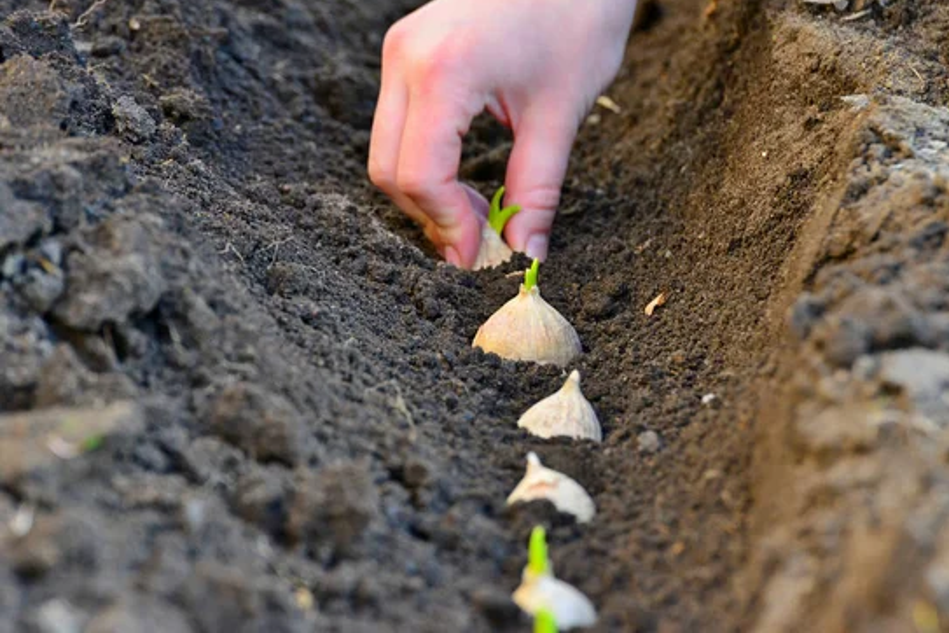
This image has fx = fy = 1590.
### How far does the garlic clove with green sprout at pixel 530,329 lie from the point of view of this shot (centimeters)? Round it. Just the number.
59

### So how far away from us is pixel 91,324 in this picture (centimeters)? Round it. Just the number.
48

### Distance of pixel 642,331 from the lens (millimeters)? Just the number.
607

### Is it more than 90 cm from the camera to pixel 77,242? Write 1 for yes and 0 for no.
0

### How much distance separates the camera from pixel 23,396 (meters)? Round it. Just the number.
0.47

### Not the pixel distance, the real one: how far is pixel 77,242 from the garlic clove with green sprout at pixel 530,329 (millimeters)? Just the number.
169

